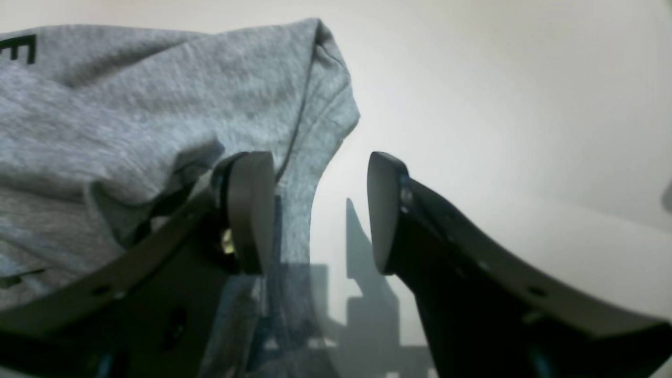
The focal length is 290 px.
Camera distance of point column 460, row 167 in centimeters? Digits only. 19.9
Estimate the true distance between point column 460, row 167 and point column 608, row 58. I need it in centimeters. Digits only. 14.6
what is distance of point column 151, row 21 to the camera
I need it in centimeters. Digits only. 18.2
